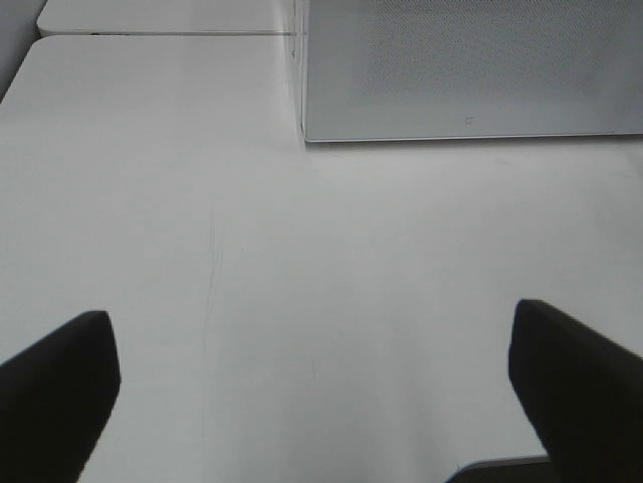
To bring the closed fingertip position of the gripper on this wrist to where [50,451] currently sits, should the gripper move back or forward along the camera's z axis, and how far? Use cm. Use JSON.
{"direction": "back", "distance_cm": 2.8}

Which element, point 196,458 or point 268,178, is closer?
point 196,458

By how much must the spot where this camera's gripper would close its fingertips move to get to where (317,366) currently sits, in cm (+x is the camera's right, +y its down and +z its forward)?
(-0.1, 8.1, 25.9)

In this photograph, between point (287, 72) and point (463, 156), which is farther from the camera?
point (287, 72)

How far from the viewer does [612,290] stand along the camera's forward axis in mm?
433

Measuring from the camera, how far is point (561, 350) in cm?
10.0

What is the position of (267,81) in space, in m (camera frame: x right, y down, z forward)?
(-0.065, -0.174, 0.626)

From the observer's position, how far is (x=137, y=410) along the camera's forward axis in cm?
35.4

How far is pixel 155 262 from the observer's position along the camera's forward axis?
43.9cm

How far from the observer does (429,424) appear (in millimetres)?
354

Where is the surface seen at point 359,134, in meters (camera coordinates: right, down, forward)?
(0.042, -0.091, 0.531)

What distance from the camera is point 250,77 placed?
63.0 centimetres

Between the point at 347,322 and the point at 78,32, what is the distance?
1.861 ft

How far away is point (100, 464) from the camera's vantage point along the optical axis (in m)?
0.330

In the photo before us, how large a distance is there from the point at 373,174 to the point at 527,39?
0.192 meters

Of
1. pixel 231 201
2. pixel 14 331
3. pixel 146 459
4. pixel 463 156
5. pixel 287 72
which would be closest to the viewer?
pixel 146 459

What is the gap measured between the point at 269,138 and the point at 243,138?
0.029m

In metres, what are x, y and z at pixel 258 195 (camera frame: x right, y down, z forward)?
(-0.061, -0.024, 0.496)

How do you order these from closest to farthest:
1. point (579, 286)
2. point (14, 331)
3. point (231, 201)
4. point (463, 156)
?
point (14, 331)
point (579, 286)
point (231, 201)
point (463, 156)

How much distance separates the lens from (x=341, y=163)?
20.86 inches

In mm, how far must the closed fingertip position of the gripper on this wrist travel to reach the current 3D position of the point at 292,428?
256

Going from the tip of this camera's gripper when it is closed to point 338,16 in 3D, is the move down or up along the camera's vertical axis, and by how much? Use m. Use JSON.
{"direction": "up", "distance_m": 0.206}

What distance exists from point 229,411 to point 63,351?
281 mm

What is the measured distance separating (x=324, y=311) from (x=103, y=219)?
22.8 cm

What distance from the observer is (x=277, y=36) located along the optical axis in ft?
2.289

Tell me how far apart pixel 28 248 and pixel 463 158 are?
43.6 centimetres

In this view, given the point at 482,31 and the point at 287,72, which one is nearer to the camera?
the point at 482,31
